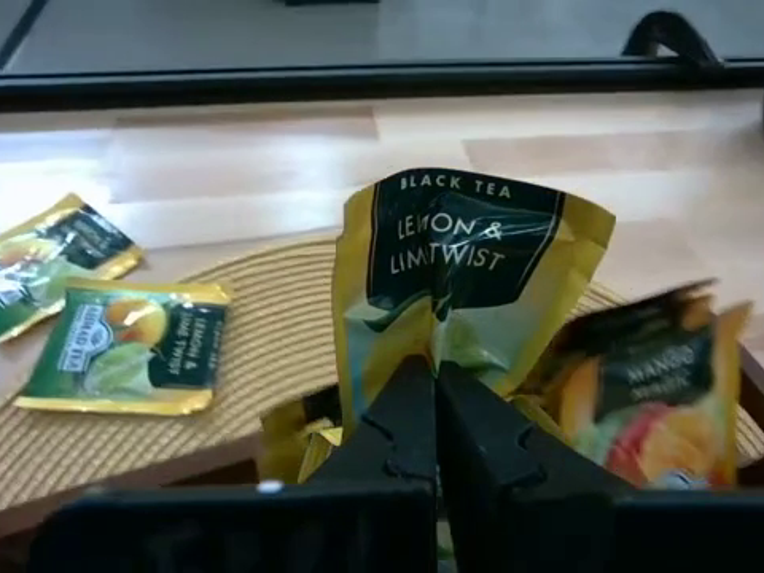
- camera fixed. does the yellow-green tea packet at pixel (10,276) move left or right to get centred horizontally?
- right
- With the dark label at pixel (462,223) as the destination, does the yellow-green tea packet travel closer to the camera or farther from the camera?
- closer
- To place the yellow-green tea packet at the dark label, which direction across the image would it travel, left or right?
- right
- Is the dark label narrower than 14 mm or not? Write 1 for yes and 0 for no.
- 0
